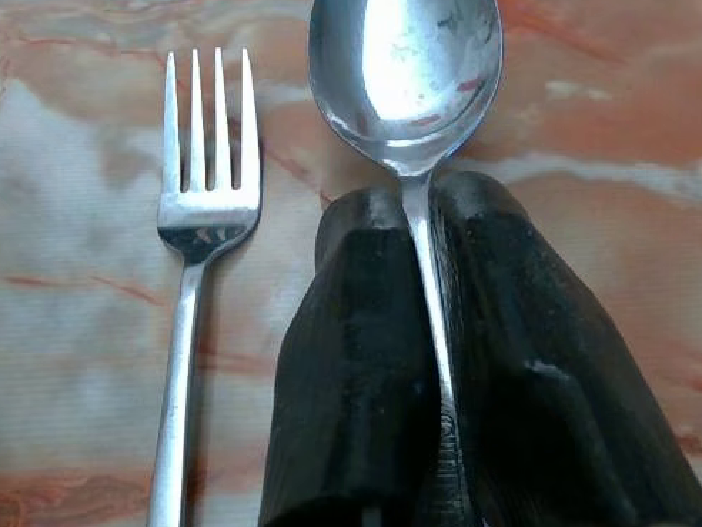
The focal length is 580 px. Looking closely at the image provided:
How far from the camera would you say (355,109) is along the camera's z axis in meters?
0.116

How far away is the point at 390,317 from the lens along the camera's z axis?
0.065 m

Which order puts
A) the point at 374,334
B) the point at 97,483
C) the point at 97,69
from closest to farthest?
the point at 374,334 → the point at 97,483 → the point at 97,69

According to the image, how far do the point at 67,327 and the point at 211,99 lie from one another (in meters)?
0.072

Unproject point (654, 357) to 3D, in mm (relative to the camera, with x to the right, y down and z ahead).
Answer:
(57, 18, 108)

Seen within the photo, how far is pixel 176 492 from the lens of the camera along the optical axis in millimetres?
95

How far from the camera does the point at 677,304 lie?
11.4 centimetres

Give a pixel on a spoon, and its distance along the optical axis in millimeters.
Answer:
(405, 33), 111 millimeters

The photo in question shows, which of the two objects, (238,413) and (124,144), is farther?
(124,144)

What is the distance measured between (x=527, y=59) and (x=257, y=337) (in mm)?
111

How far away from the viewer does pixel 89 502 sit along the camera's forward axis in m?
0.098

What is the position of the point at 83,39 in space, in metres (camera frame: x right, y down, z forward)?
(-0.084, -0.071, 0.179)

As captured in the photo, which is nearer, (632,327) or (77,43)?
(632,327)

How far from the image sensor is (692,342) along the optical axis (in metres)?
0.109

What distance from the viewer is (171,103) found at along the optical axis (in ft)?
0.478

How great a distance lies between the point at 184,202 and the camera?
0.423ft
